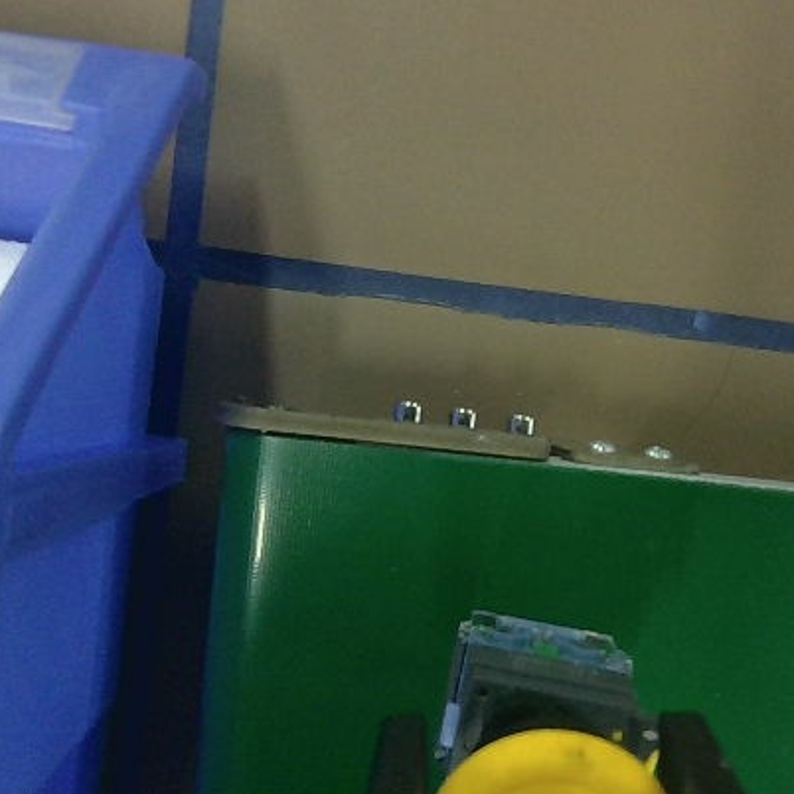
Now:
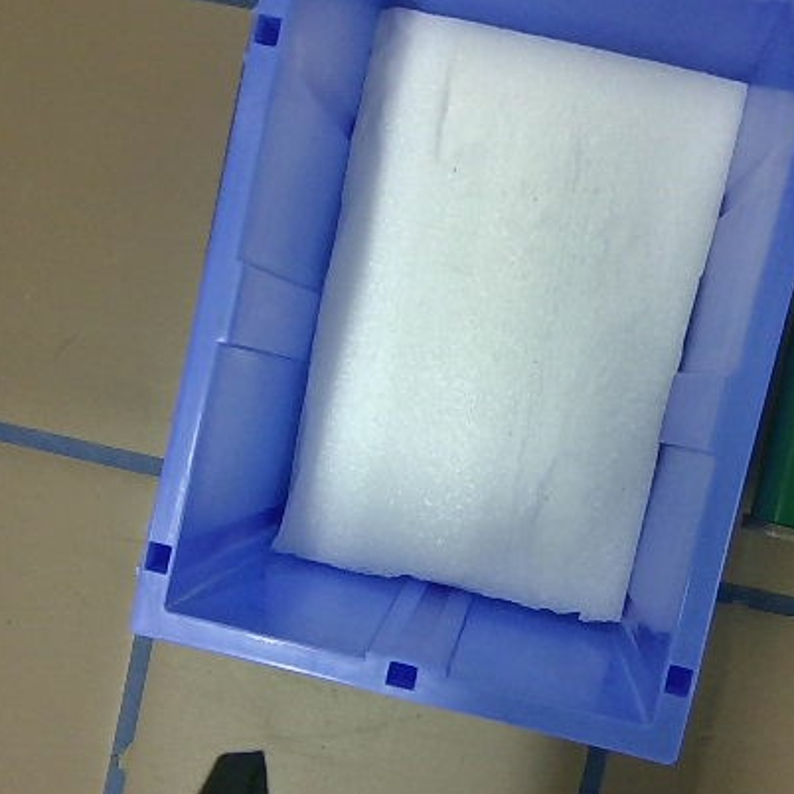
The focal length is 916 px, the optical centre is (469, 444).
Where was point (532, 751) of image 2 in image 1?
out of view
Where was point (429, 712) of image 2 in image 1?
out of view
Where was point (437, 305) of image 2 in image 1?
out of view
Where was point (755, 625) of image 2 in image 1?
out of view
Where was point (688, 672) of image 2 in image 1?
out of view
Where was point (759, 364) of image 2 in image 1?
out of view
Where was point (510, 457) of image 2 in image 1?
out of view
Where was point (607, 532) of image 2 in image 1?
out of view
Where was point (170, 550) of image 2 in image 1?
out of view
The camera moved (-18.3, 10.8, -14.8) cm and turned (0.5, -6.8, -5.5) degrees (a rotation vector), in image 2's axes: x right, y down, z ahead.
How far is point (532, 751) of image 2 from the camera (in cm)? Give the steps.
Same point in image 1: out of view, so can't triangulate
Depth ≈ 46.4 cm
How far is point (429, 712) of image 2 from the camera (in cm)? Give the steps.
Same point in image 1: out of view, so can't triangulate
Depth ≈ 46.6 cm
